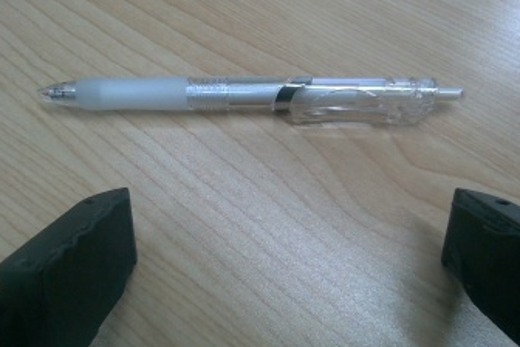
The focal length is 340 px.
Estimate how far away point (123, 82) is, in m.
0.12
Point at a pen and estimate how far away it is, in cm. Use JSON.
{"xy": [321, 99], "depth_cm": 11.5}
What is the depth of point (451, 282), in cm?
9.6
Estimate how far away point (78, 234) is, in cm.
6.3
